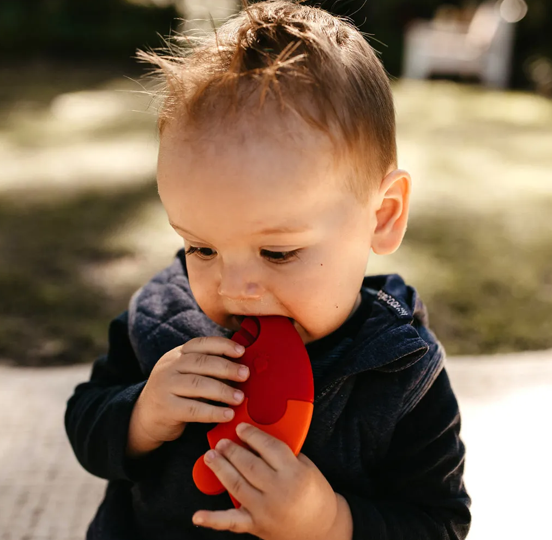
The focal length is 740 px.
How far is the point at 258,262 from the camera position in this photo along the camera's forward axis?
893 mm

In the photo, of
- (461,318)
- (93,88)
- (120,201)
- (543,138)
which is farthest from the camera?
(93,88)

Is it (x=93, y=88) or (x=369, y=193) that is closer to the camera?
(x=369, y=193)

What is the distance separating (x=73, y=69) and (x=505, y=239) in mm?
5047

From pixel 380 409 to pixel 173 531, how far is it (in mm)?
342

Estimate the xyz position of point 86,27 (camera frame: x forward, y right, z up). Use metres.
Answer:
(7.36, -1.87, 2.39)

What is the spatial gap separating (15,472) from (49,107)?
4319 mm

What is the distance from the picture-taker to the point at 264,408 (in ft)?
2.99

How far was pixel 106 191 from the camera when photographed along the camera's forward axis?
140 inches

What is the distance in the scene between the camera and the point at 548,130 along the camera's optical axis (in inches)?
194

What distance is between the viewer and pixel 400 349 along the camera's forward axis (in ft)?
3.24

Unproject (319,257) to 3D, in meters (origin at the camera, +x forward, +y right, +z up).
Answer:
(0.91, 0.05, 0.01)

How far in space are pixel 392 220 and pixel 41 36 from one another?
7007 mm

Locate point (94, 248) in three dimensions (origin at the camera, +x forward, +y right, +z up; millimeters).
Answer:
(2837, -693, 82)

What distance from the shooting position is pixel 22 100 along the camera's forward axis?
5.59 m

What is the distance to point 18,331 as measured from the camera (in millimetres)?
2189

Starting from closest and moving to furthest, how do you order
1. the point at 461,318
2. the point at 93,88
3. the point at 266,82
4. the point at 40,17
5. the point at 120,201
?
the point at 266,82 < the point at 461,318 < the point at 120,201 < the point at 93,88 < the point at 40,17

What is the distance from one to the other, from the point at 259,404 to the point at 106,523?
372 mm

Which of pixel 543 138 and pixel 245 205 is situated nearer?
pixel 245 205

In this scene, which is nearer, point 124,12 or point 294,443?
point 294,443

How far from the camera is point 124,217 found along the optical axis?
316cm

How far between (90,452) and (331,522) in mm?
374

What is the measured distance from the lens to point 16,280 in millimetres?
2537
